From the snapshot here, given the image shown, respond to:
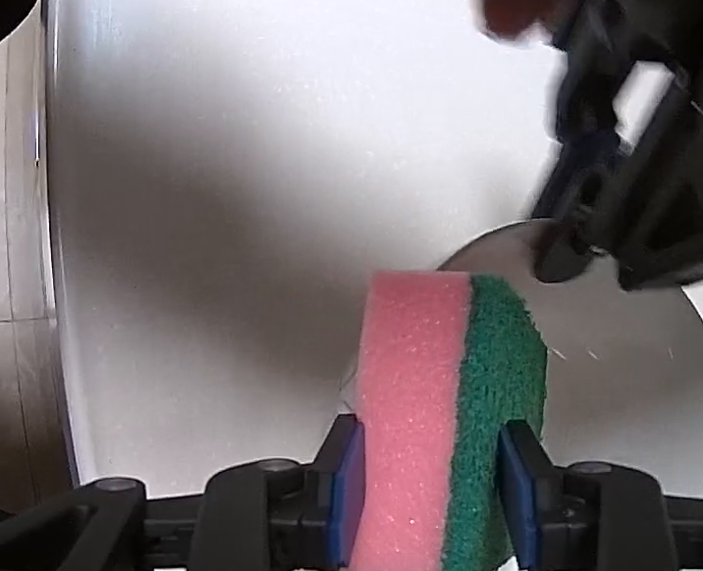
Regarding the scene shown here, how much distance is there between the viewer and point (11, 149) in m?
1.042

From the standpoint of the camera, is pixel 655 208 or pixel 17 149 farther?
pixel 17 149

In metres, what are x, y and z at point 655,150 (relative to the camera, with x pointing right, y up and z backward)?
(0.061, 0.027, -0.138)

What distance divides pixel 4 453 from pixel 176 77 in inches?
34.51

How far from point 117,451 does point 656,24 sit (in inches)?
8.00

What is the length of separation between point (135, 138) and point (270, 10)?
0.269 feet

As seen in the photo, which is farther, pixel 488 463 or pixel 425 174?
pixel 425 174

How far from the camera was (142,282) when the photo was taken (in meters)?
0.247

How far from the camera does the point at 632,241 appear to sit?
15.6 cm

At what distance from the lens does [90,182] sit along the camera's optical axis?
245 mm

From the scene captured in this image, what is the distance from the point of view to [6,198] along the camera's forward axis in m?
1.027

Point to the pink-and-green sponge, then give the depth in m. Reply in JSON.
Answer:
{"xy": [450, 410], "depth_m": 0.125}

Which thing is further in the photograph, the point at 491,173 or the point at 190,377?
the point at 491,173

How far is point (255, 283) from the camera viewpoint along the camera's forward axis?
264mm

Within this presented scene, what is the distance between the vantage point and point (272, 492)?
0.098m

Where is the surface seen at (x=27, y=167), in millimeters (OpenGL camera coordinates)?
(-503, 176, -1043)

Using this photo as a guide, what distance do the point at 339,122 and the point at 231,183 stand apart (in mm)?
55

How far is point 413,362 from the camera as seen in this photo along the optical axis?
0.130m
